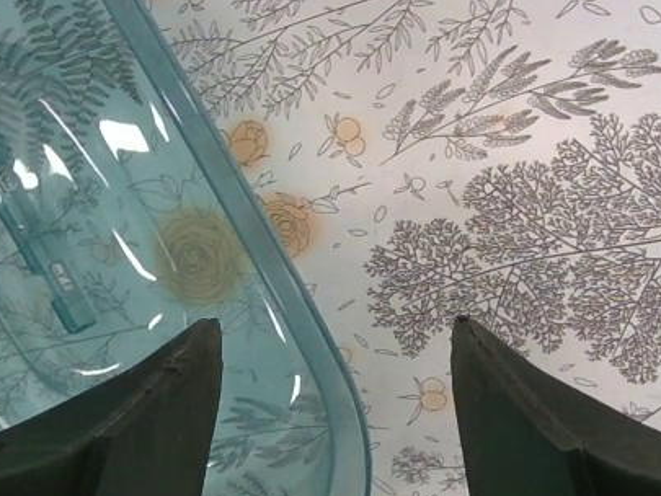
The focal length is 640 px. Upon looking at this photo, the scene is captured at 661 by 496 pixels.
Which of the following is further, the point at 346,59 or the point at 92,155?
the point at 92,155

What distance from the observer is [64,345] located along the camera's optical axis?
31.2 centimetres

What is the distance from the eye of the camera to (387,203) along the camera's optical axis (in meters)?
0.268

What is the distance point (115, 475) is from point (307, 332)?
120 millimetres

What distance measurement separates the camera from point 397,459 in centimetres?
28.4

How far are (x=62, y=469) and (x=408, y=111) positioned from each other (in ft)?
0.713

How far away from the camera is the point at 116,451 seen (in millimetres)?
80

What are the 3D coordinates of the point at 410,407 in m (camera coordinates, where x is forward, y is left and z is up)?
(0.279, -0.035, -0.069)

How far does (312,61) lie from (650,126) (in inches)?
5.33

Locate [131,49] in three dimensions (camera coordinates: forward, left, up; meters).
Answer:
(0.282, 0.087, 0.087)

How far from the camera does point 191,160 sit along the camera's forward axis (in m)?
0.284

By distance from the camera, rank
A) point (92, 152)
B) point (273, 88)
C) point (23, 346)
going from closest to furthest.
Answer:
1. point (273, 88)
2. point (92, 152)
3. point (23, 346)

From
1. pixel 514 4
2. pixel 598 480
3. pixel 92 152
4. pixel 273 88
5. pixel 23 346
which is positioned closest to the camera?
pixel 598 480

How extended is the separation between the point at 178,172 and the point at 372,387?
12.8 centimetres

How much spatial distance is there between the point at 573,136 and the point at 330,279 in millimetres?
115

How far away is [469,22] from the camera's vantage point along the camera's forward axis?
0.250m

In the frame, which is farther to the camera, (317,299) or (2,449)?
(317,299)

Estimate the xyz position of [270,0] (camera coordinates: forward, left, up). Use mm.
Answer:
(266, 25, 102)

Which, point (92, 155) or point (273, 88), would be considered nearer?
point (273, 88)

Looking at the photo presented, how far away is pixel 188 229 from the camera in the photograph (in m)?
0.289

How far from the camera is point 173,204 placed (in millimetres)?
288

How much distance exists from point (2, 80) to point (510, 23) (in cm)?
22.7

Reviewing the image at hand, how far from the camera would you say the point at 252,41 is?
0.886 feet
